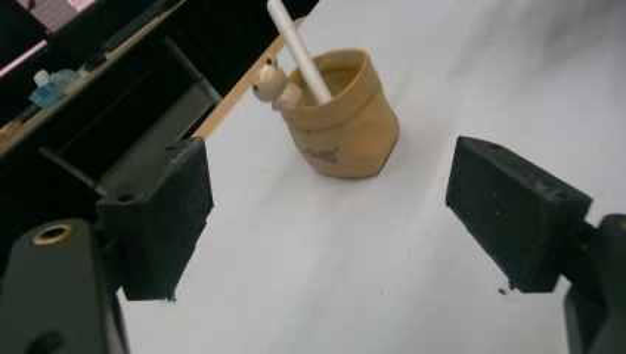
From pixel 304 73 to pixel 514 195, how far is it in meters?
0.199

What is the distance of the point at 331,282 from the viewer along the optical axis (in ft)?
0.689

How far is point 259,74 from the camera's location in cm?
22.5

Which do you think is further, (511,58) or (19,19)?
(19,19)

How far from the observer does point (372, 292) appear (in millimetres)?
192

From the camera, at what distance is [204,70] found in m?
1.974

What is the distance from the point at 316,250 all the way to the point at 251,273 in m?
0.057

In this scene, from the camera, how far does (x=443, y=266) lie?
0.182 m

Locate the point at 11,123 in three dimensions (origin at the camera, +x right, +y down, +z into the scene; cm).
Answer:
(-99.4, -17.9, 104.7)

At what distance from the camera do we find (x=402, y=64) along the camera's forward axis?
337mm

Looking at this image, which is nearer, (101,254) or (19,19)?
(101,254)

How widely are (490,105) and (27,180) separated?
1.637m

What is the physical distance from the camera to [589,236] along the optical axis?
6.7cm

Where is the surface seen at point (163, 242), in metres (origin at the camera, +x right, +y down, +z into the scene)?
(-0.035, 0.015, 0.075)

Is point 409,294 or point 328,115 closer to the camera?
point 409,294

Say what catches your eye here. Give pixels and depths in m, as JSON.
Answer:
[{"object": "white stick", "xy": [300, 50], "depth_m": 0.247}, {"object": "small tan pot", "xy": [347, 120], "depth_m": 0.215}]

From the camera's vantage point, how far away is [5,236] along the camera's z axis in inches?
49.46
